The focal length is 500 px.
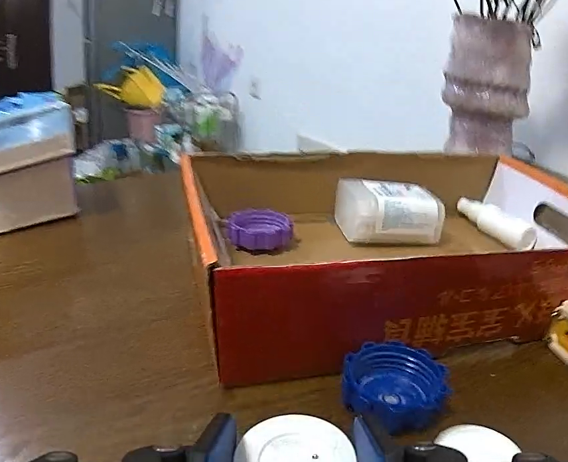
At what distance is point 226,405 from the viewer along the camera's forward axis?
0.233 metres

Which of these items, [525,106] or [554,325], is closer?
[554,325]

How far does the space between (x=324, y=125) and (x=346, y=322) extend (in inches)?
52.79

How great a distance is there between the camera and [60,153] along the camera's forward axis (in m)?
0.434

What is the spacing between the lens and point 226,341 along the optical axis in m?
0.233

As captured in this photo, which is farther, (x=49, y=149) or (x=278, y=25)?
(x=278, y=25)

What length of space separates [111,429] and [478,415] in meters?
0.185

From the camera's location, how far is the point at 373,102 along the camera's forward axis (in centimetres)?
129.2

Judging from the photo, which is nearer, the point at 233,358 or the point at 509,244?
the point at 233,358

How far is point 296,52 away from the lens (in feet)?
5.300

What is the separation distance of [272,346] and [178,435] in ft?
0.210

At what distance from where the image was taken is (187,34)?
269.4 cm

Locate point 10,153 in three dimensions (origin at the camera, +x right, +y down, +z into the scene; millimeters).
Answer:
(-253, -80, 409)

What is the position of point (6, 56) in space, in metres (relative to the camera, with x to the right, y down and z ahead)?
(-2.493, -1.670, 3.814)

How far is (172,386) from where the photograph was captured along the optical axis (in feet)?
0.804

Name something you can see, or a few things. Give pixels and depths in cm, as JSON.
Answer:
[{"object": "purple ridged plastic cap", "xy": [261, 230], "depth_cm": 39.3}, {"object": "white squarish plastic bottle", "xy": [389, 210], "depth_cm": 40.2}, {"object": "small white spray bottle", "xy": [496, 222], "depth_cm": 43.9}, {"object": "blue ridged plastic cap", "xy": [396, 386], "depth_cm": 22.1}, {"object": "shallow red cardboard box", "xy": [432, 313], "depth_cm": 25.8}, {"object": "brown wooden table", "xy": [34, 326], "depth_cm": 29.2}]

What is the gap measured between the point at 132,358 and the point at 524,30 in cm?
65.1

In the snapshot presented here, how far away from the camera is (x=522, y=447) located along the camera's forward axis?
0.673 ft
